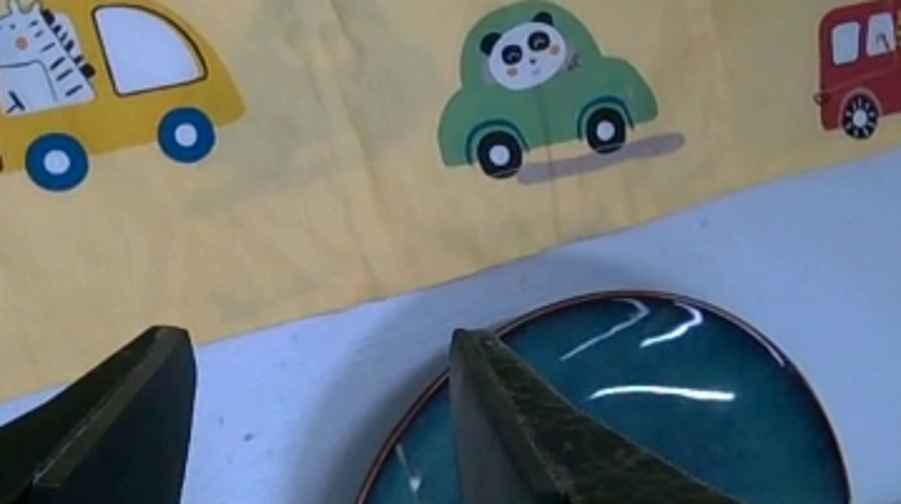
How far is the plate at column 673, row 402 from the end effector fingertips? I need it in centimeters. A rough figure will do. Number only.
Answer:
25
